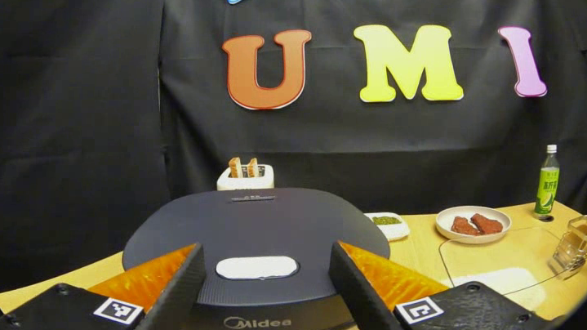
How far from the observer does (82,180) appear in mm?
619

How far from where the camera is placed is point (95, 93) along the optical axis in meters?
0.626

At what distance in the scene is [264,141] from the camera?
2.642 feet

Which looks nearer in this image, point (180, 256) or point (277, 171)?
point (180, 256)

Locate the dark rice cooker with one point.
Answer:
(253,222)

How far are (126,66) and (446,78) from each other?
105.3cm

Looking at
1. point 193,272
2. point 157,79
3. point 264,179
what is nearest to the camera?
point 193,272

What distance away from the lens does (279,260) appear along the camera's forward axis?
16.3 centimetres

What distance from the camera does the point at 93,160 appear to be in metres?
0.647

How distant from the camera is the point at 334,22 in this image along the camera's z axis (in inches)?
27.67

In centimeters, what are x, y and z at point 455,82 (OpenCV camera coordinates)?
(50.6, -26.9, 65.4)

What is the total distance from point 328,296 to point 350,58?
74.9 centimetres

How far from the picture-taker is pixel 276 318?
129 millimetres

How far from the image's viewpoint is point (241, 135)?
81.8 cm

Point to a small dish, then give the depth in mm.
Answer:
[388, 222], 595 mm

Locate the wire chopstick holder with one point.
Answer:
[574, 247]

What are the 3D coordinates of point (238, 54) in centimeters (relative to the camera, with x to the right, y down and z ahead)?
(-18.0, -41.6, 78.1)

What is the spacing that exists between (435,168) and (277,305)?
0.737 meters

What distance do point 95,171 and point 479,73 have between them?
1279mm

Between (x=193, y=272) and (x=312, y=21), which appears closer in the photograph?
(x=193, y=272)
